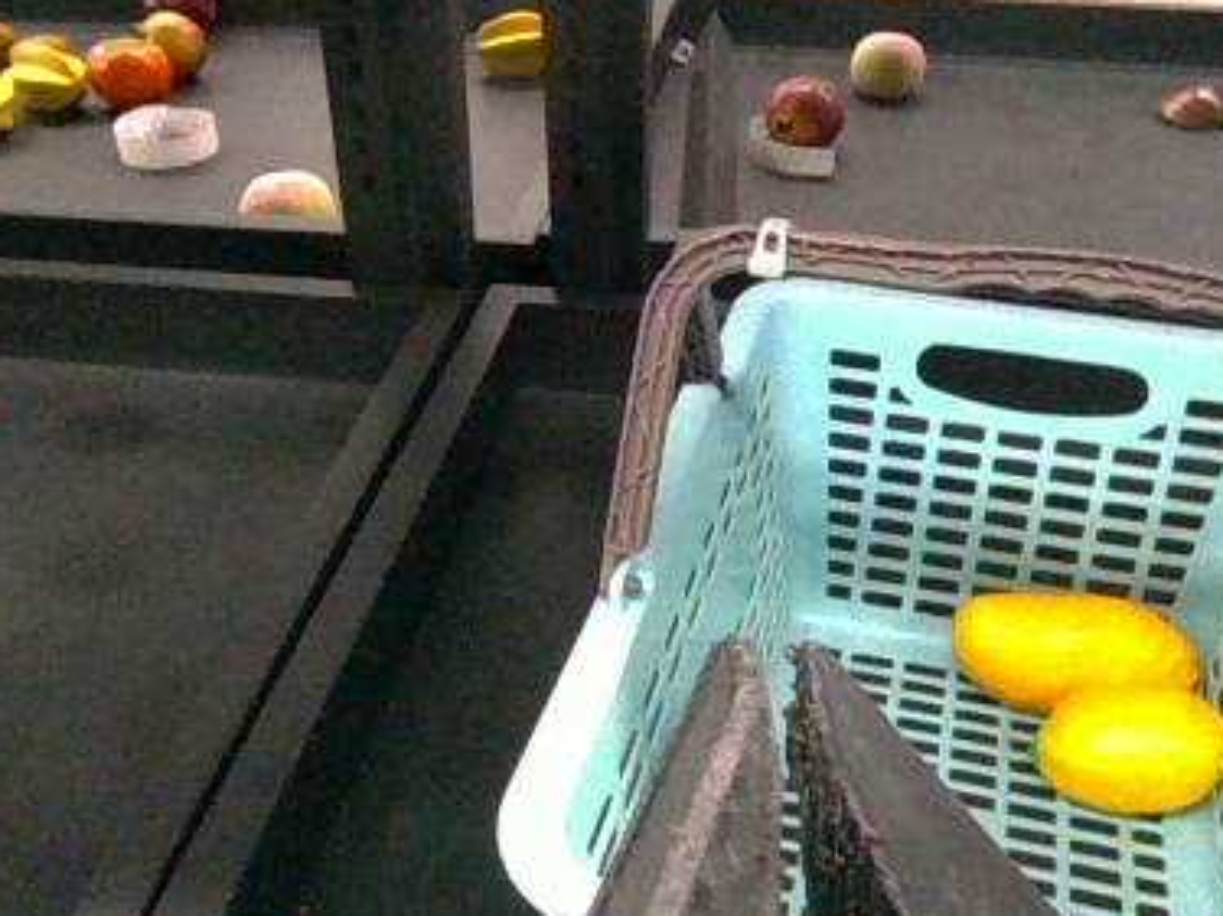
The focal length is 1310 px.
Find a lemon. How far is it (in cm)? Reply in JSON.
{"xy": [1136, 748], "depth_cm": 58.1}
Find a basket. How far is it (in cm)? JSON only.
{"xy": [1028, 471], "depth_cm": 64.8}
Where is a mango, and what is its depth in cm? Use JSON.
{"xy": [1077, 650], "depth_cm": 62.3}
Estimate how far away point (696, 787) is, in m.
0.083
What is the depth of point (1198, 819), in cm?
58.6
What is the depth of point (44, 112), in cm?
143.1
